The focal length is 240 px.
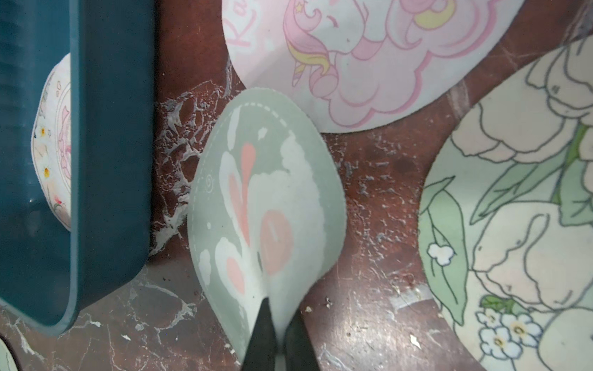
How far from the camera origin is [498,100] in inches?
4.96

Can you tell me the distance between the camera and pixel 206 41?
0.18 meters

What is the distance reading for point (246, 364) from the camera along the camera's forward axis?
0.07 m

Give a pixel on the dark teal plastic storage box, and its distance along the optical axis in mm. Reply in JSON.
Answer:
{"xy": [110, 112], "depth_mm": 150}

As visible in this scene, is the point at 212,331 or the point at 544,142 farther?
the point at 212,331

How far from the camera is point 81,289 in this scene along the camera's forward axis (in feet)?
0.48

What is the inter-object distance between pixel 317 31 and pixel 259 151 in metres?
0.10

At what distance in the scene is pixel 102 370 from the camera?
0.27m

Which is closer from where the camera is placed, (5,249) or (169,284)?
(169,284)

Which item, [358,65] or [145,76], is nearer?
[358,65]

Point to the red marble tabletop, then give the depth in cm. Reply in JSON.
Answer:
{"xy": [366, 296], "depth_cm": 15.9}

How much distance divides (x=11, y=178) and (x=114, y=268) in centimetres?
23.1

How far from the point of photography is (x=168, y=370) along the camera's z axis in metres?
0.23

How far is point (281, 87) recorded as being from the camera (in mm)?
161

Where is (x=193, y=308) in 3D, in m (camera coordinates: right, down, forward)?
(-0.092, 0.102, 0.210)

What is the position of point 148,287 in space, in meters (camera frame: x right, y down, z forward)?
(-0.147, 0.093, 0.228)

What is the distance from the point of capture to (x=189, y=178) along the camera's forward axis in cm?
19.6

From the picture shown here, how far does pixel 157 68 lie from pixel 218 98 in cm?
7.3

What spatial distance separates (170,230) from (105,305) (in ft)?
0.46

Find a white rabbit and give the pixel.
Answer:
(267, 204)
